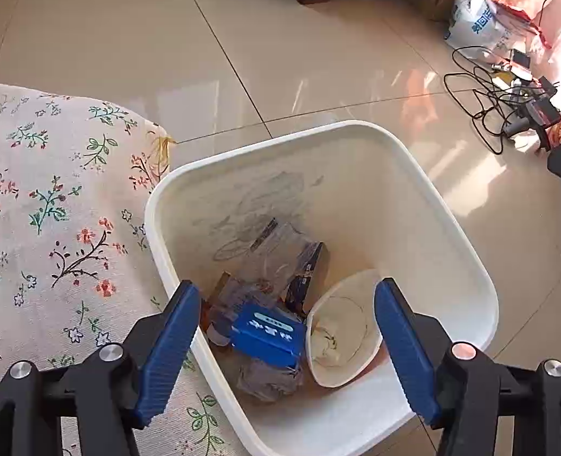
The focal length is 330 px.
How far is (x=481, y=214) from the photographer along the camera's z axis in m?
0.61

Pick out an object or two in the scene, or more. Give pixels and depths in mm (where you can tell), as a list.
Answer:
- white paper bowl (342, 333): 387 mm
- shiny tiled floor (165, 24): 686 mm
- blue box (266, 335)
- white trash bin (456, 235): 245 mm

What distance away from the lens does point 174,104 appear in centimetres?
58.1

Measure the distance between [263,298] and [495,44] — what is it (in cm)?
109.7

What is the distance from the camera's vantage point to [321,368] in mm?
331

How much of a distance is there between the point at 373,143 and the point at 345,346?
9.24 inches

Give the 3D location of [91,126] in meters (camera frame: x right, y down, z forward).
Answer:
(-0.150, -0.077, 0.225)

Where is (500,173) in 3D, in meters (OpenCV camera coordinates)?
(0.535, -0.123, 0.681)

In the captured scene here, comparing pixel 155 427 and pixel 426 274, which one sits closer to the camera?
pixel 155 427

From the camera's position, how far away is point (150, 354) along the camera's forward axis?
0.08 metres

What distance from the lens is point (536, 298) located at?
21.53 inches

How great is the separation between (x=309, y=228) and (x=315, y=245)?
2.2 centimetres

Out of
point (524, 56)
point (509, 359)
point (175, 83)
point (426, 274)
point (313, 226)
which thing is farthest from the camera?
point (524, 56)

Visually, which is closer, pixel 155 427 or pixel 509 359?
pixel 155 427

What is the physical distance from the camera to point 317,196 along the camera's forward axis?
0.34 meters

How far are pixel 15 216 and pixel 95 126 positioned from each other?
9.6 cm

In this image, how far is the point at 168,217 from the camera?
225 millimetres

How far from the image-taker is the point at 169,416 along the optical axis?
14.7 centimetres
